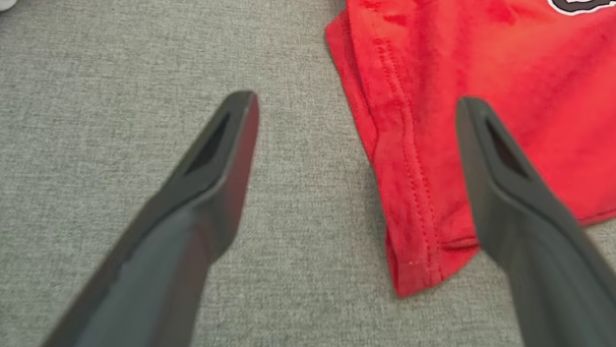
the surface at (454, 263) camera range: 7.4 inches
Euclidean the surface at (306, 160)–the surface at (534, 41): 5.2 inches
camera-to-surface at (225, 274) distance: 7.0 inches
